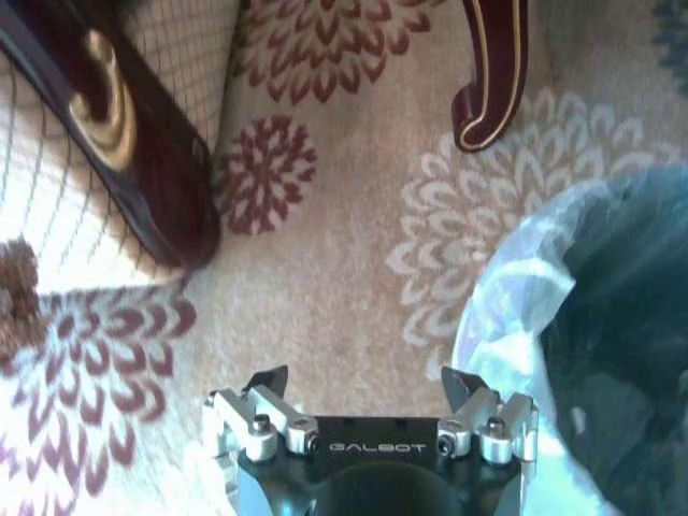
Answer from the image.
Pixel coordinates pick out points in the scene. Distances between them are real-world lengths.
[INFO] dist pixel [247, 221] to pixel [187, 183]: 14cm
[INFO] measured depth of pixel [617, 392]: 44cm
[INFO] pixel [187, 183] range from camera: 57cm
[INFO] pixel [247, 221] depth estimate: 69cm
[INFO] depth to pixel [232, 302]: 63cm
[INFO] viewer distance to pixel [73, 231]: 48cm
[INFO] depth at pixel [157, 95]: 52cm
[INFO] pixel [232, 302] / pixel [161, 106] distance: 27cm
